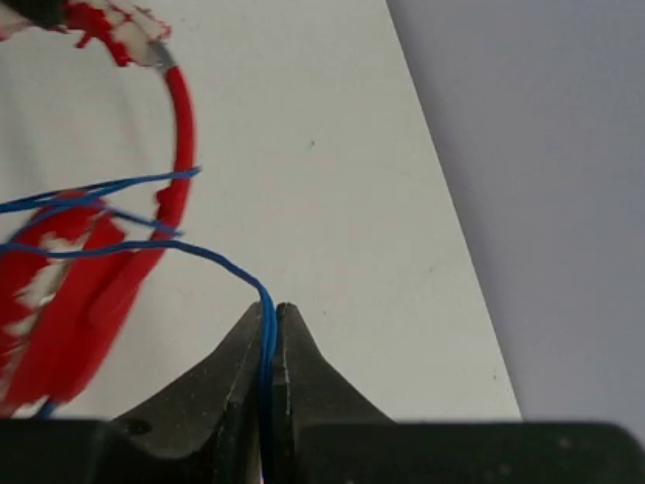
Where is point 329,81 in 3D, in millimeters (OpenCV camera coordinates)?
(6, -150, 570)

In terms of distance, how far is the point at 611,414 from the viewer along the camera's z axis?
0.57 metres

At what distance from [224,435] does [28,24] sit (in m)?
0.25

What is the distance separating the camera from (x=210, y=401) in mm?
85

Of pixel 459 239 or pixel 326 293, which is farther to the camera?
pixel 459 239

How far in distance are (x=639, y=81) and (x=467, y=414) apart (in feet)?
1.08

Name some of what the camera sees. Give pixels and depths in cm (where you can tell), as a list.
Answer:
- headphones (3,303): 20.9 cm
- blue cord (200,252)

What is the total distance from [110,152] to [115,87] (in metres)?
0.05

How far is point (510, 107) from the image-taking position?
1.946ft

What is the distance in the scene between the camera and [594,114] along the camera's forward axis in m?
0.54

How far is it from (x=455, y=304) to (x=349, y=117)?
211 millimetres

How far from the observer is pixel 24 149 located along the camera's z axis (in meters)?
0.38

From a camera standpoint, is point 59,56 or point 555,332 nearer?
point 59,56

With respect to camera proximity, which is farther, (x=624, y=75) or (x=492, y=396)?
(x=492, y=396)

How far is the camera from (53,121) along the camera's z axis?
0.40 meters

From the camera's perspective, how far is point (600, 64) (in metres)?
0.53

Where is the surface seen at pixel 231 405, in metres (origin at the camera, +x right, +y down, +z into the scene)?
(-0.013, 0.023, 0.084)

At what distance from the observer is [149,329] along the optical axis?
40.7 centimetres
